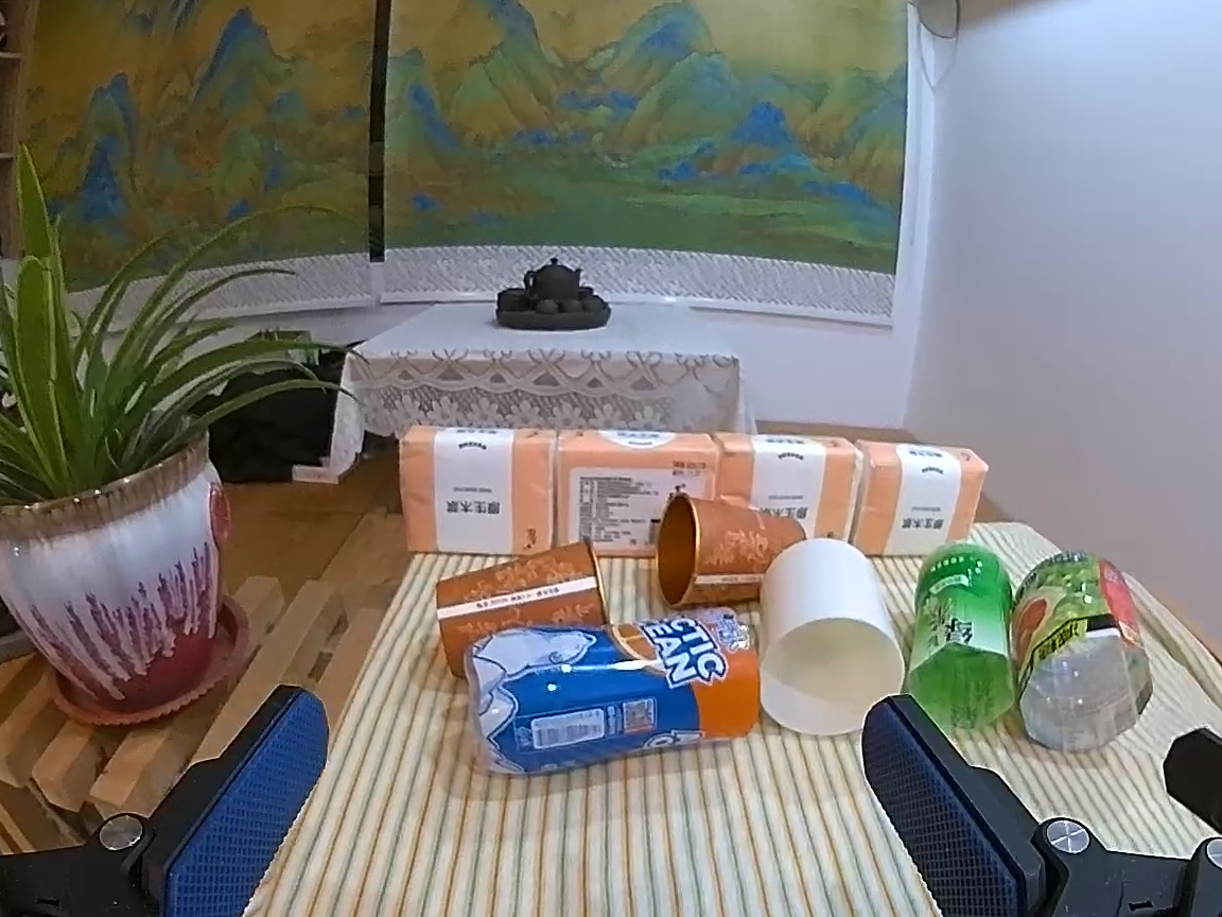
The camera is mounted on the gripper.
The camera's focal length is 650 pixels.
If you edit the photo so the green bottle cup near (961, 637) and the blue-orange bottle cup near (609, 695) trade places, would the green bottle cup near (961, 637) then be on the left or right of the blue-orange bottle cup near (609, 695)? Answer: Left.
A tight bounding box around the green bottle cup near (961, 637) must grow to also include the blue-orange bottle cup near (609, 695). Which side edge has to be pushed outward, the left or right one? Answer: Left.
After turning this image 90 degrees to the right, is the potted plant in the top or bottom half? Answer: Top.
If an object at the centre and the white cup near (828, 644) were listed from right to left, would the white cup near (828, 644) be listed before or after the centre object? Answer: Before.
